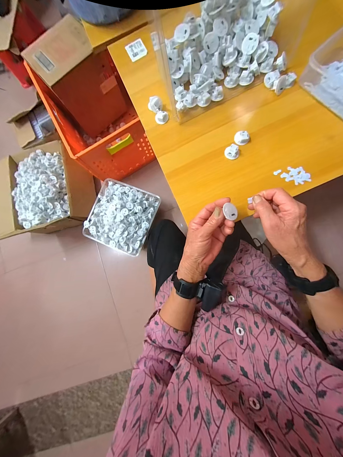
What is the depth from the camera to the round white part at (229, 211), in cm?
28.7
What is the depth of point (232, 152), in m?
0.35
